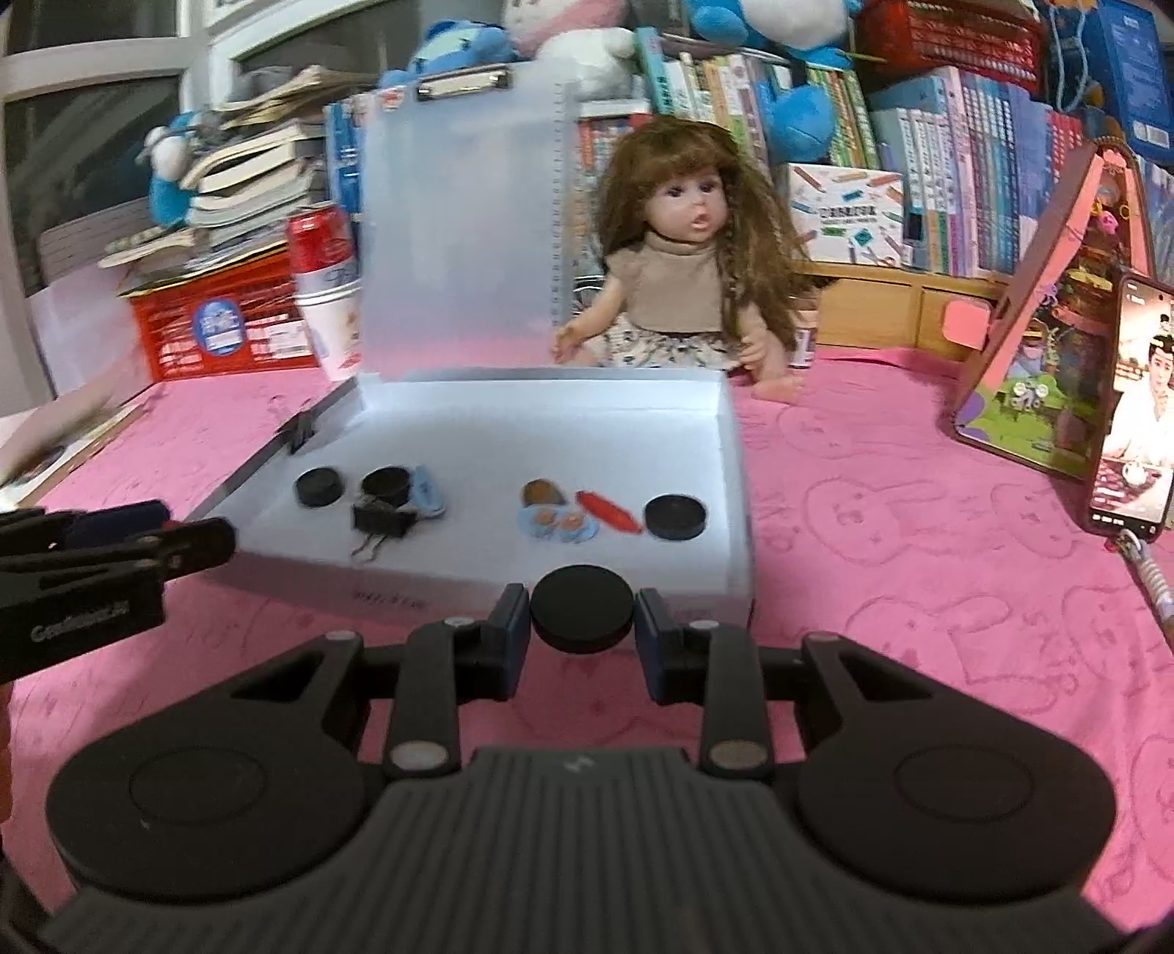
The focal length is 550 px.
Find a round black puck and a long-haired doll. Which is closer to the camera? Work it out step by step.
Round black puck: pixel (670, 518), depth ~ 27.8 cm
Long-haired doll: pixel (703, 249), depth ~ 41.4 cm
Depths: 27.8 < 41.4
Answer: round black puck
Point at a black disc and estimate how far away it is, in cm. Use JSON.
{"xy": [320, 485], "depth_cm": 32.1}
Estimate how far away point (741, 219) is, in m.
0.399
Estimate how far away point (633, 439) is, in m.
0.364
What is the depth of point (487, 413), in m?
0.409
